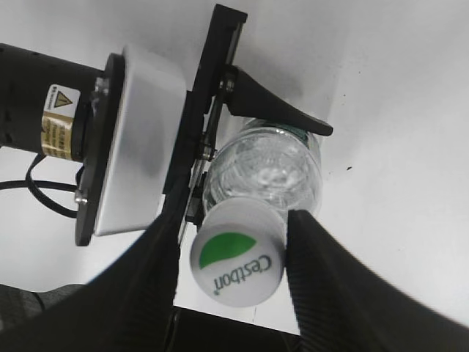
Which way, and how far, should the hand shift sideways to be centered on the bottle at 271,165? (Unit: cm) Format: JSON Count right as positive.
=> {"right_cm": 1.9}
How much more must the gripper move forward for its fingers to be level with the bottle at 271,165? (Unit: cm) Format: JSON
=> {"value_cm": 5.3}
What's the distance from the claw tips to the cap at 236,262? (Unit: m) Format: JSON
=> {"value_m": 0.013}
